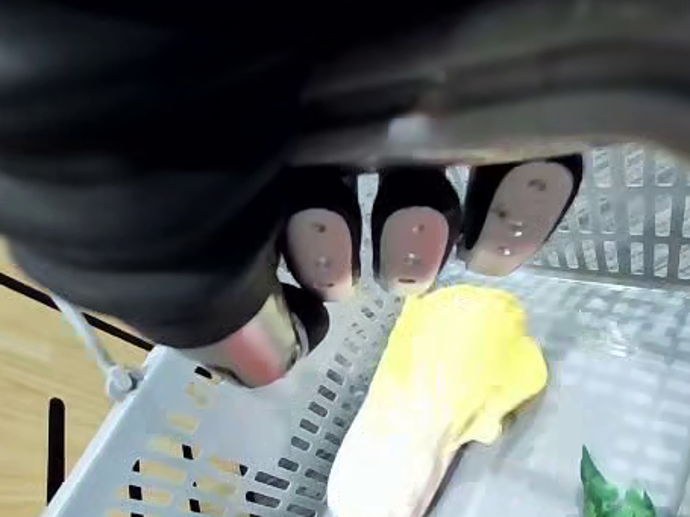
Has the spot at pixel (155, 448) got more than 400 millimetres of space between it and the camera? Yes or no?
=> no
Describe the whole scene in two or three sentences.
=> A dark robotic hand with pale, rounded fingertip pads reaches over a light grey plastic basket with slotted sides. A yellow and white object that looks like a toy napa cabbage lies in the basket, and something green and pointed shows at the bottom right. A light wood-coloured surface with black marks is visible on the left.
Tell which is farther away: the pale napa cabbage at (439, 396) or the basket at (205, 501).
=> the pale napa cabbage
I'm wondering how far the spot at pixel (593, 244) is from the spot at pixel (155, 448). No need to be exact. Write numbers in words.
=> two hundred sixty-seven millimetres
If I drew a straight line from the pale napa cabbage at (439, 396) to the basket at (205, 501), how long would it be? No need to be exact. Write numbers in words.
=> one hundred forty-six millimetres
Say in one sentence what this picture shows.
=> It shows a robotic hand above a plastic basket that has a yellow and white cabbage-like item and a green pointed item in it.
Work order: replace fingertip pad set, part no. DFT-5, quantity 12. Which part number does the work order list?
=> DFT-5
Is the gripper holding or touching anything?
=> The fingertips are right by the yellow end of the cabbage-like object, but they don't have a clear grip on it.
